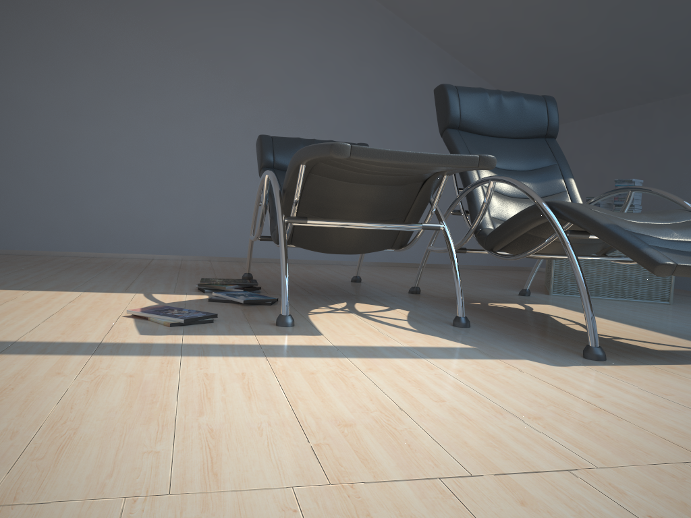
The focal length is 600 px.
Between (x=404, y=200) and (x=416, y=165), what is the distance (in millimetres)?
725

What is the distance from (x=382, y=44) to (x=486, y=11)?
116 cm

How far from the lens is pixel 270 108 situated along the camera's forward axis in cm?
551

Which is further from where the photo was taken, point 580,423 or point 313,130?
point 313,130

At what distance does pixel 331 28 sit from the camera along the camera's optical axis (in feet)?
18.4

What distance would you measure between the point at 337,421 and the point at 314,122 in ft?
15.3

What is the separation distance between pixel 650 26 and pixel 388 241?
252 cm

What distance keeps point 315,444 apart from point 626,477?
56 centimetres

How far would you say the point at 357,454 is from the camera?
110 cm

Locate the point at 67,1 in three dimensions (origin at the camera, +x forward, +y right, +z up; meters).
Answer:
(5.03, -2.34, 2.17)

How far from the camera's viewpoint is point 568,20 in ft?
14.5

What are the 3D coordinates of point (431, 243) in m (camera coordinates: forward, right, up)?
(3.45, 0.50, 0.09)

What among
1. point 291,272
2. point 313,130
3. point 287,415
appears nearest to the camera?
point 287,415

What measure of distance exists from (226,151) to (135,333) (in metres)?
3.61

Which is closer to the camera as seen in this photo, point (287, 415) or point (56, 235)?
point (287, 415)

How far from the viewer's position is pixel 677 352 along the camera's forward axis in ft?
7.30

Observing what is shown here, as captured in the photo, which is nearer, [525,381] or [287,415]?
[287,415]

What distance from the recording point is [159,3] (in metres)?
5.21

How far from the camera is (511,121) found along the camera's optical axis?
349cm

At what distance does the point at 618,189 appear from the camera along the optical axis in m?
3.04

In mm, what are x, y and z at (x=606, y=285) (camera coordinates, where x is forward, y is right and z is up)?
(3895, 1702, -173)

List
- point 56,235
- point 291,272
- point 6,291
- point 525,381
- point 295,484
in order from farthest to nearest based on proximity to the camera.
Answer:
point 56,235, point 291,272, point 6,291, point 525,381, point 295,484

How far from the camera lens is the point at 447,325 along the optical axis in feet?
8.45
